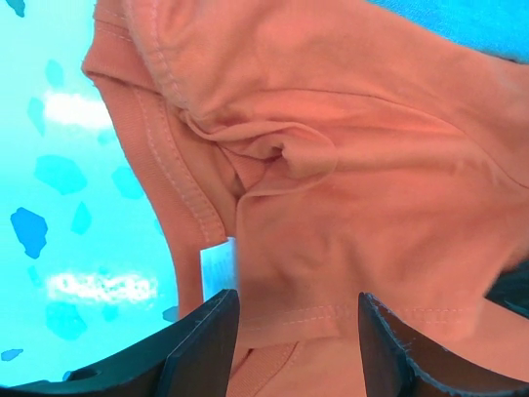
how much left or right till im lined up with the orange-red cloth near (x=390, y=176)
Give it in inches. Approximately 1.8 inches right.
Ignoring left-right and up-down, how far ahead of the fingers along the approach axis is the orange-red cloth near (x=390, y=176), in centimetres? About 6.8 centimetres.
